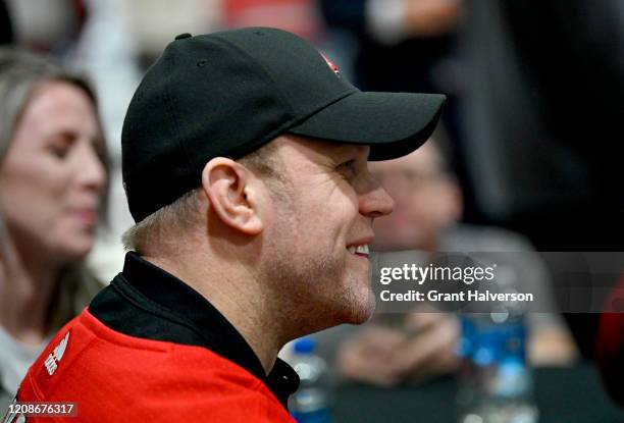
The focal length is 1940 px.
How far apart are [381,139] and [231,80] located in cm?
23

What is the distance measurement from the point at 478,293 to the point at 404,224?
6.15 feet

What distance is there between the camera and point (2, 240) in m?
4.48

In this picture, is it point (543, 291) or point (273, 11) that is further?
point (273, 11)

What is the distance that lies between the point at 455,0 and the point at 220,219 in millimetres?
6155

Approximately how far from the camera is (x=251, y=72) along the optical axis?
2.59 metres

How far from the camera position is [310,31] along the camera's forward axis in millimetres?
10227

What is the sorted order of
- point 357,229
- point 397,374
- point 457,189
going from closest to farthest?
point 357,229 → point 397,374 → point 457,189

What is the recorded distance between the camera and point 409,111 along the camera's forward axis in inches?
110

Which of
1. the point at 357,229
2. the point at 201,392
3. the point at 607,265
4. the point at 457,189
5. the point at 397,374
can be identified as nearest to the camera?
the point at 201,392

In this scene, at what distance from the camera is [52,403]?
2.52m

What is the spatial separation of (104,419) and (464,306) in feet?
6.55

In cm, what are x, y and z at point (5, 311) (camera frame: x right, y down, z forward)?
(-69, 22, 434)

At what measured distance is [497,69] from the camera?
7.86 meters

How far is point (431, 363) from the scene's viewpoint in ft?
16.4

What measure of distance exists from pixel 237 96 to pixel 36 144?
6.72ft

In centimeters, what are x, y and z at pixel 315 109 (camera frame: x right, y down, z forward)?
(0, -14, 261)

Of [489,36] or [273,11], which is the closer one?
[489,36]

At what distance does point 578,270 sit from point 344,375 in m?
0.98

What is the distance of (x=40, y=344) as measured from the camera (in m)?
4.37

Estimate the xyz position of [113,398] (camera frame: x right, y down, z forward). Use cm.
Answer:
(-24, 23, 234)

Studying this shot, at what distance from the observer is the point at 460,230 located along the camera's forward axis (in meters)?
7.46

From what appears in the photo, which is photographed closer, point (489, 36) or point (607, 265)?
point (607, 265)
